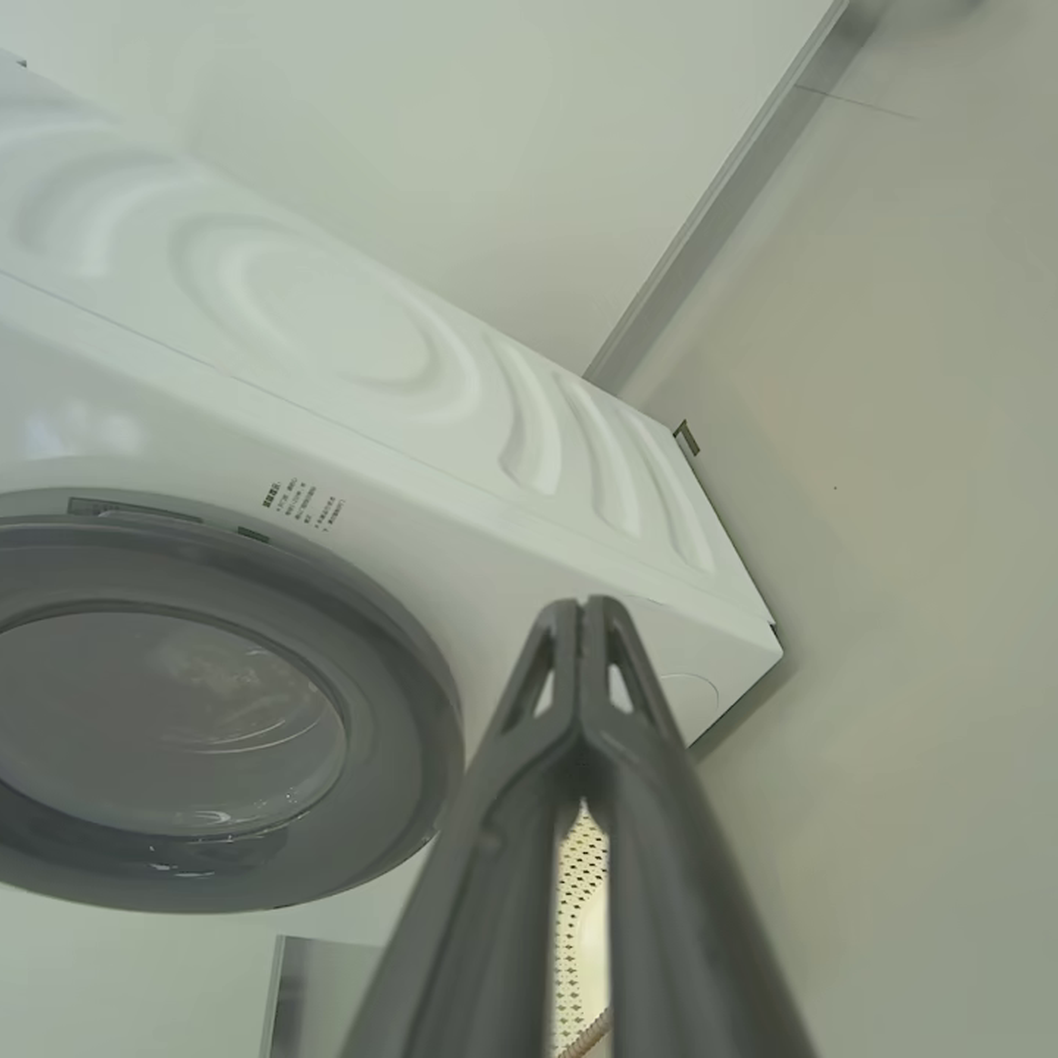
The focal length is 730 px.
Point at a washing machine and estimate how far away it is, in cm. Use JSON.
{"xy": [137, 504], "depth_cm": 45.1}
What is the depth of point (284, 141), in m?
0.91
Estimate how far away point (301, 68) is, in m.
0.87
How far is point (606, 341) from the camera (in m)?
1.14
